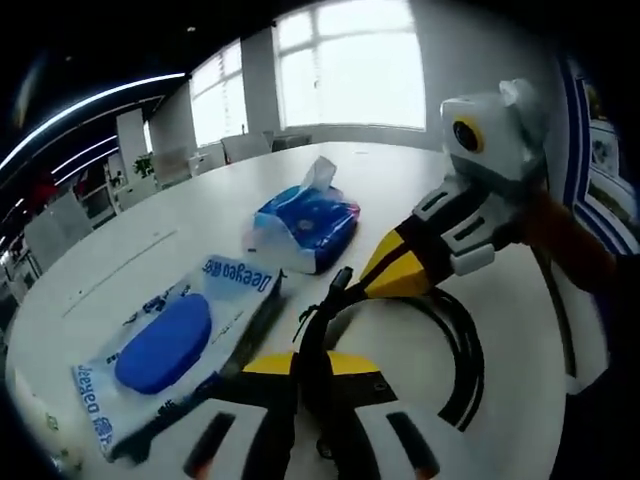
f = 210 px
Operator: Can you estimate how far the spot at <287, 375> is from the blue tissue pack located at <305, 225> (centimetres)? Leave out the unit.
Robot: 17.2
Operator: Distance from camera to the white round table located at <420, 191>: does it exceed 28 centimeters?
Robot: Yep.
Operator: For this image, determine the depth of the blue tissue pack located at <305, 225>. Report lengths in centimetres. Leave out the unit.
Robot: 23.0
